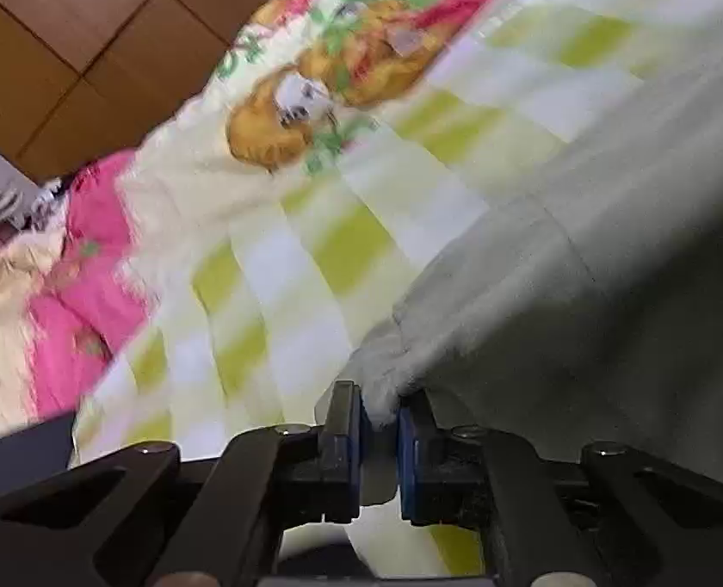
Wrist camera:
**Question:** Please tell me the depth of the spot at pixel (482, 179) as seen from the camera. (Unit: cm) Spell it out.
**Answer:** Thirty-six centimetres.

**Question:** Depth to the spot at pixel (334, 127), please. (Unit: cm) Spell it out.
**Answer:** Sixty-three centimetres.

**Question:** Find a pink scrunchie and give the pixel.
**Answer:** No pink scrunchie in this image.

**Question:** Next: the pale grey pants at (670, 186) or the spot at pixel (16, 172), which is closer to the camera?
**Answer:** The pale grey pants at (670, 186).

